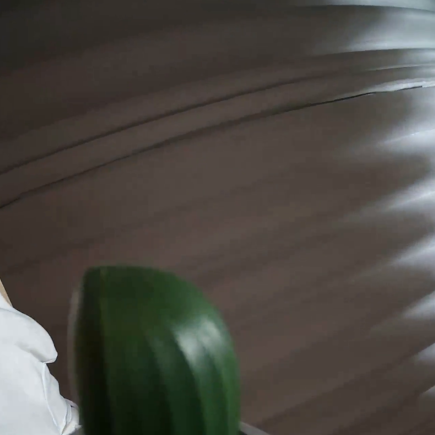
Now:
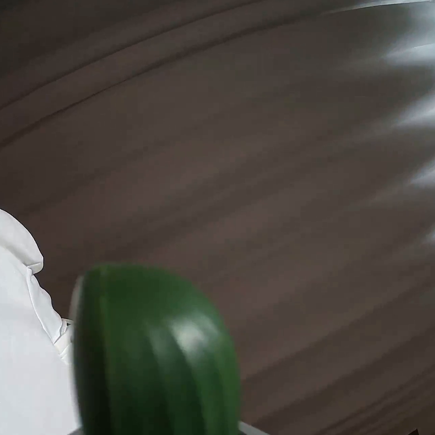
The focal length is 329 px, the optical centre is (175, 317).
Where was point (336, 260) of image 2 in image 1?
[317, 332]
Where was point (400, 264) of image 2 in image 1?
[377, 338]
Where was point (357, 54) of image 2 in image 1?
[357, 141]
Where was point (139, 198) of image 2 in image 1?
[140, 262]
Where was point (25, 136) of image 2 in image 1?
[39, 192]
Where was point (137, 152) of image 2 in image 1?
[142, 220]
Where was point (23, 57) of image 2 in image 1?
[44, 116]
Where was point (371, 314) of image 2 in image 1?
[346, 383]
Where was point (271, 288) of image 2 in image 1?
[255, 353]
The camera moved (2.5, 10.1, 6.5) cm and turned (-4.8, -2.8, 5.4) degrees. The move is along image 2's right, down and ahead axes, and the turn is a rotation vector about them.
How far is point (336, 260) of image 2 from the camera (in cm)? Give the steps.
Match in image 1: (317, 332)
Lens distortion: too large to triangulate
Depth ≈ 112.1 cm
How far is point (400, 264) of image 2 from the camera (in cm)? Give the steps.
Match in image 1: (377, 338)
Lens distortion: too large to triangulate
Depth ≈ 116.0 cm
